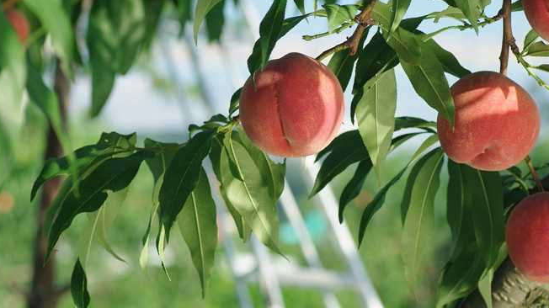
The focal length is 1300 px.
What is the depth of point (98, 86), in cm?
147.3
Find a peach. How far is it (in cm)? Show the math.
Pixel: (292, 106)
Endpoints: (247, 135), (337, 79)
Apparent span = sqrt((337 - 247)^2 + (135 - 79)^2) = 106 px
Real span: about 7.1 cm
Distance from the camera = focal length * real span / apparent span = 1300 * 7.1 / 106 = 87.1 cm
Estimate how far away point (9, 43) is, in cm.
69.6
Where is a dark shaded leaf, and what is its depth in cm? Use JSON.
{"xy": [80, 292], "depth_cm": 93.5}
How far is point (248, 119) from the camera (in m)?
0.877
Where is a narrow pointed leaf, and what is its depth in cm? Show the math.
Pixel: (420, 212)
Endpoints: (412, 286), (430, 151)
Apparent span = sqrt((430 - 412)^2 + (286 - 151)^2) = 136 px
Real span: about 10.8 cm
Distance from the camera = focal length * real span / apparent span = 1300 * 10.8 / 136 = 103.2 cm
